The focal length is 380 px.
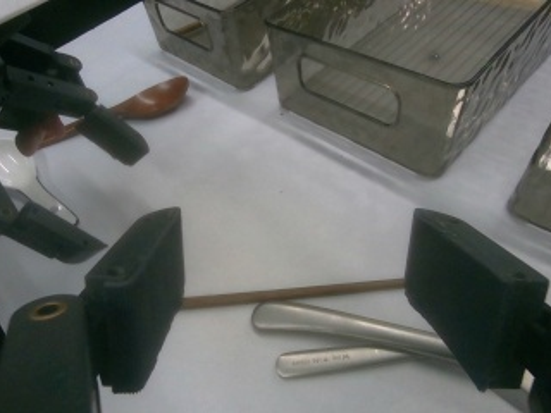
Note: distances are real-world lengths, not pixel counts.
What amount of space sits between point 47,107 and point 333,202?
7.23 inches

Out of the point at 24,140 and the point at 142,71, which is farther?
the point at 142,71

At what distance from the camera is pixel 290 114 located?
0.32 metres

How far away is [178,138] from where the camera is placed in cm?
32.4

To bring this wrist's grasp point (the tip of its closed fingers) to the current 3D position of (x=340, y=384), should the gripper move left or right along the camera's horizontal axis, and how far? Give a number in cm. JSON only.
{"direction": "right", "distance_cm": 2.8}

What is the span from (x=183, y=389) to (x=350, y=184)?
0.17 meters

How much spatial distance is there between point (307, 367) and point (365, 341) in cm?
3.4

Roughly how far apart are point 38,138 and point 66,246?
81 mm

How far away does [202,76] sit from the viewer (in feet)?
1.23

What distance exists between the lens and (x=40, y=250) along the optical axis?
17.6cm

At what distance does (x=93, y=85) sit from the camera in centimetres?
39.5

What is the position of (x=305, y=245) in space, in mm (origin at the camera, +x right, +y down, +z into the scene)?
(19, 25, 243)

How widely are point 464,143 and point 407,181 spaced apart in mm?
46

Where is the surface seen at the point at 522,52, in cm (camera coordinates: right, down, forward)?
(16.4, -10.2, 25.3)

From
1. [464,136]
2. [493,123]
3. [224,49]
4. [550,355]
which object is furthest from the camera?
[224,49]

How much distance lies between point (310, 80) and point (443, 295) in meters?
0.27

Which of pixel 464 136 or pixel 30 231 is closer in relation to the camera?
pixel 30 231

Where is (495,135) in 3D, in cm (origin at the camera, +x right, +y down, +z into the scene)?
(16.0, -5.2, 27.7)

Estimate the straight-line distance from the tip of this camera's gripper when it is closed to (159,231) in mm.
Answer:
42

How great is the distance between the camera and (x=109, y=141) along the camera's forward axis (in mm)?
237

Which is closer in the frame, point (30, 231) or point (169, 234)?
point (169, 234)

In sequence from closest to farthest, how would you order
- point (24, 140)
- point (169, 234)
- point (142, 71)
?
point (169, 234) < point (24, 140) < point (142, 71)

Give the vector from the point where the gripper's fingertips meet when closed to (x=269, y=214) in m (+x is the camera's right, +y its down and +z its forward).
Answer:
(-0.009, -0.001, 0.149)

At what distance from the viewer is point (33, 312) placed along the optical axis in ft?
0.21

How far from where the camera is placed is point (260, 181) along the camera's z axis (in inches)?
11.07

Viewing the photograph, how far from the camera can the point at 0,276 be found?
260 mm

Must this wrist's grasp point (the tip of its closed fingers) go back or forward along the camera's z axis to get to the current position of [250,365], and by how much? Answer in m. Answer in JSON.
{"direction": "forward", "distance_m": 0.089}
